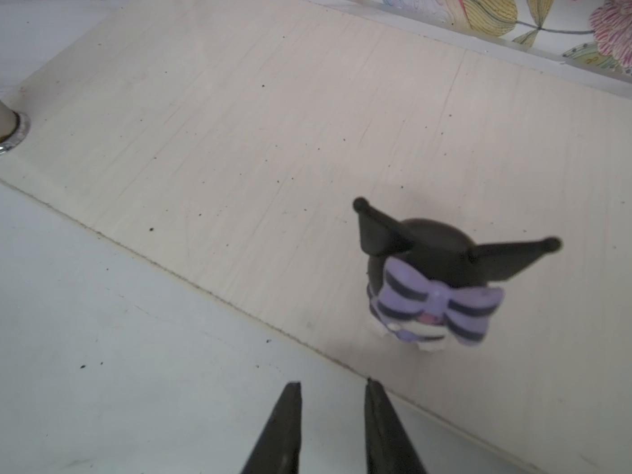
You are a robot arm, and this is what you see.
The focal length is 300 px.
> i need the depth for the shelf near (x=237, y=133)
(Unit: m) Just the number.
0.164
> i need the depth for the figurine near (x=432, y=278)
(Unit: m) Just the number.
0.078
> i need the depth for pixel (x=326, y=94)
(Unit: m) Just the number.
0.174
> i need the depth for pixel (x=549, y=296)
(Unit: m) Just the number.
0.123
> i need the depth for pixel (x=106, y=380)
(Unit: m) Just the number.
0.179
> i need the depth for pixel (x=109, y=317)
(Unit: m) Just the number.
0.193
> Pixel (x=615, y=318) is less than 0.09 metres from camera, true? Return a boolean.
False
